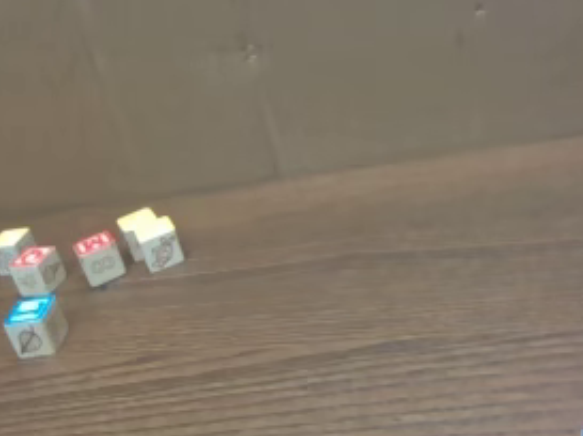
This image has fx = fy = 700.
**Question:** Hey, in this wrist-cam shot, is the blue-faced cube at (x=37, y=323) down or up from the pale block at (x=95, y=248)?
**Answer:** Down.

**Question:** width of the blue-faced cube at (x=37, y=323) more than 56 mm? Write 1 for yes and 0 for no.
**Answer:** 0

